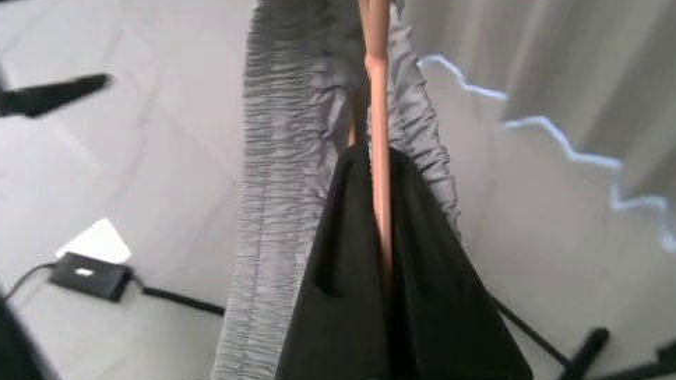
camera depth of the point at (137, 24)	1.79 metres
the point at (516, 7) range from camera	1.18 metres
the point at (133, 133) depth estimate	1.51 metres
